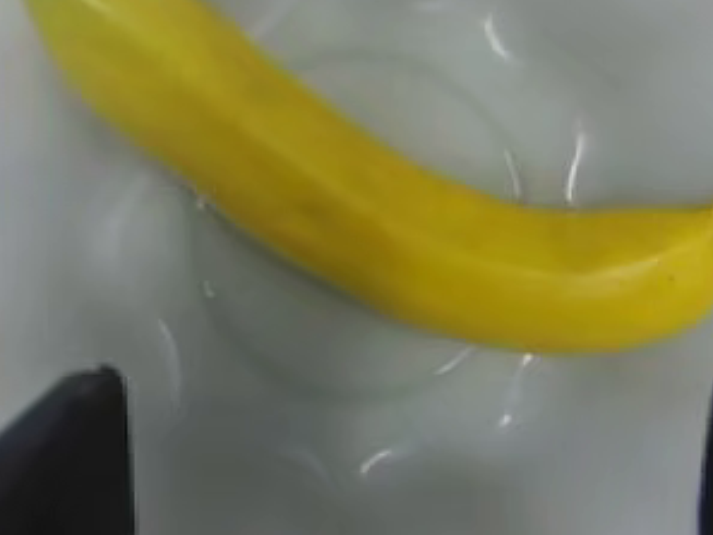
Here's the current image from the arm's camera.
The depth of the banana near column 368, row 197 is 28.3 centimeters.
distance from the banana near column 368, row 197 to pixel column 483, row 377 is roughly 7.2 centimeters
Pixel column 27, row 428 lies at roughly 10.6 centimeters from the camera.
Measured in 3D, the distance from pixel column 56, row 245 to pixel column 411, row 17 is 10.9 centimeters.
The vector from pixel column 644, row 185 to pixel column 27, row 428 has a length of 23.1 centimeters.
